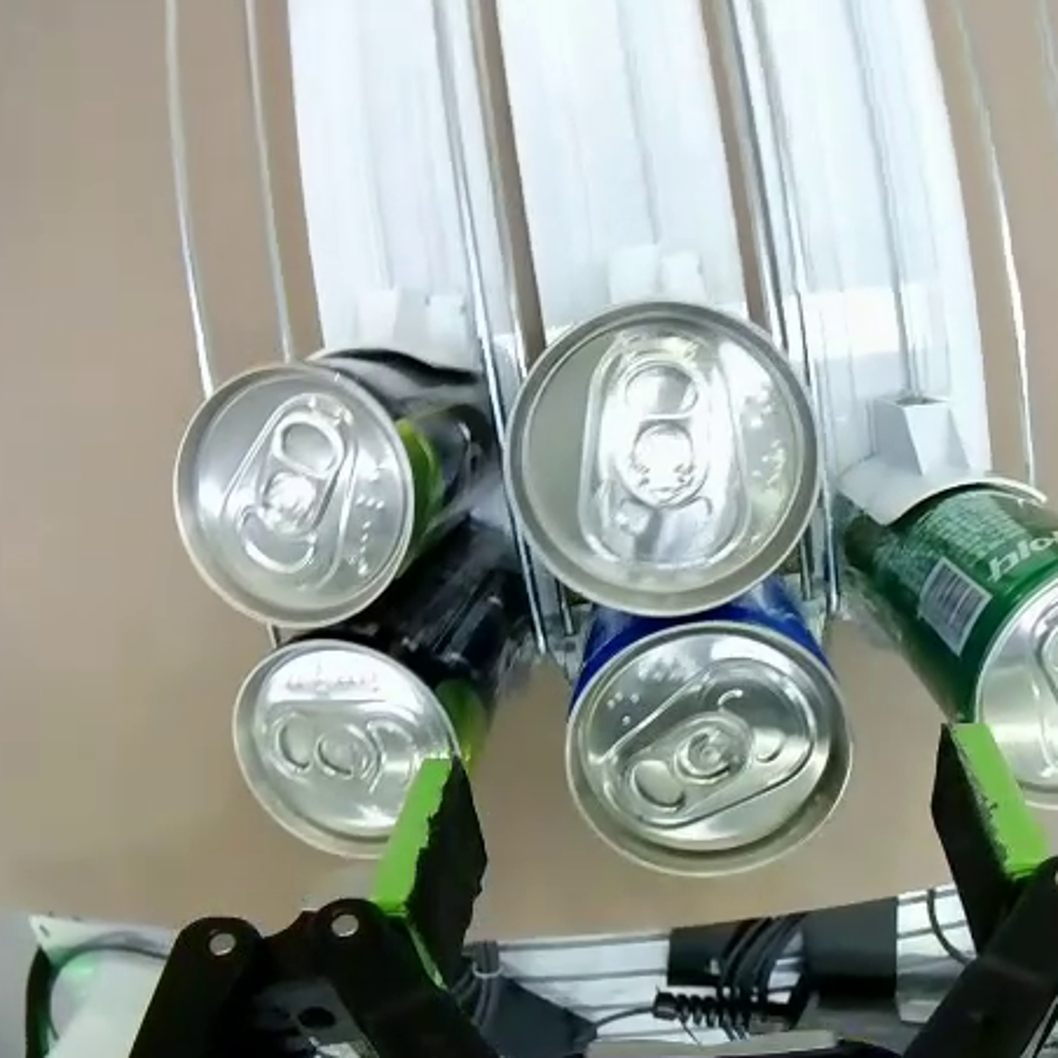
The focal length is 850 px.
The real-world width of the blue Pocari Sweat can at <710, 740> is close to 5.0 centimeters.
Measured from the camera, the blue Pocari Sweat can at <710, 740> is 14.5 centimeters away.
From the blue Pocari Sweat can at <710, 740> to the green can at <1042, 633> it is 6.3 centimeters.
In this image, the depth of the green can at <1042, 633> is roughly 14.0 centimeters.
